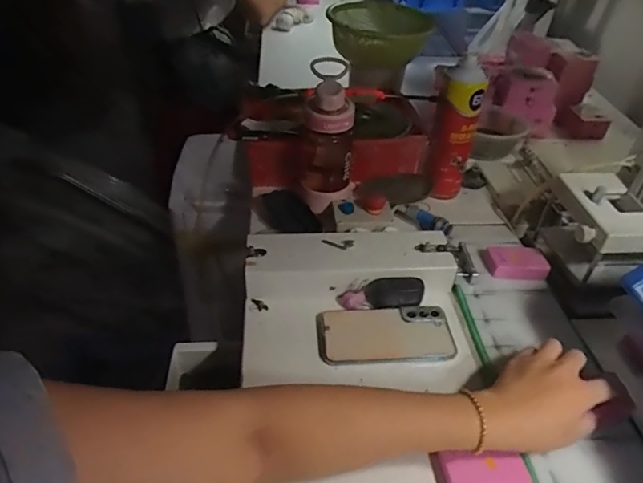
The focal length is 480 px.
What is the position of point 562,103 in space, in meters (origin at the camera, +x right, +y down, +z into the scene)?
(0.466, -0.267, 0.928)

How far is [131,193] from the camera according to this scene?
115.4 centimetres

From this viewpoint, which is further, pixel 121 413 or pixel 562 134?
pixel 562 134

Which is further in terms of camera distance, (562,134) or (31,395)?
(562,134)

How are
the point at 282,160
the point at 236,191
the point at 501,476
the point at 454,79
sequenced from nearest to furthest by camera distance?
the point at 501,476
the point at 454,79
the point at 282,160
the point at 236,191

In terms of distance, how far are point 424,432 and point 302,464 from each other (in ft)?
0.332

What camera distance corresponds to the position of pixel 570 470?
0.428 m

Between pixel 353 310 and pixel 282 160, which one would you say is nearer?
pixel 353 310

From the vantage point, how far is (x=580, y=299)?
0.576m

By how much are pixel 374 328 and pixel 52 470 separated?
36.7 cm

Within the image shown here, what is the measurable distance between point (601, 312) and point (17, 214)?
1.227 m

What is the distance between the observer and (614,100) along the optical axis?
1.130 meters

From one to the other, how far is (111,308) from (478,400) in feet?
4.908

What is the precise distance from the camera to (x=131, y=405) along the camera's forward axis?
296mm

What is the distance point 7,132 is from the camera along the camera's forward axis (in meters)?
1.064

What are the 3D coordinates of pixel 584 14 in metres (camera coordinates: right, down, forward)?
(0.694, -0.596, 1.265)

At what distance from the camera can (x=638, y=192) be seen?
0.566 m

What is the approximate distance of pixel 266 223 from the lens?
27.86 inches

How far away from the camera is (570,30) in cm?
132.5

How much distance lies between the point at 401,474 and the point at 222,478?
0.562 ft

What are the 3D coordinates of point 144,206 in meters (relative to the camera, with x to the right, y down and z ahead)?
(-0.429, -0.085, 1.165)

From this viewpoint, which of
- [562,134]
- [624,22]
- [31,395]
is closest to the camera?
[31,395]

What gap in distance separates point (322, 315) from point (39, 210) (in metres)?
0.880
